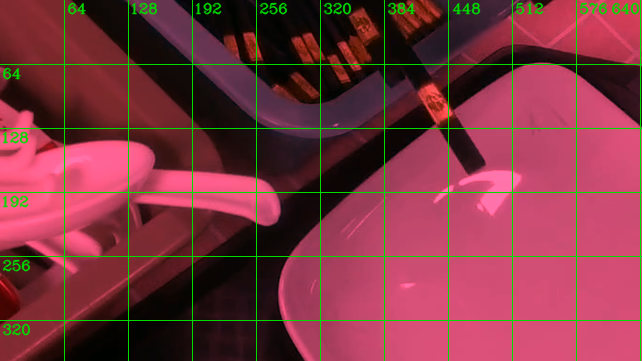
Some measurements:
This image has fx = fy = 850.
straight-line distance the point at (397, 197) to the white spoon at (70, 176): 0.160 m
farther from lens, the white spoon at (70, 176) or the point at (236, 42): The point at (236, 42)
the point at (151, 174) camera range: 0.307 m
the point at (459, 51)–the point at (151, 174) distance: 0.149 m
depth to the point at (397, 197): 0.404 m
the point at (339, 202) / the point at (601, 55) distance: 0.213 m
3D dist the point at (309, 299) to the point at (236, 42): 0.141 m
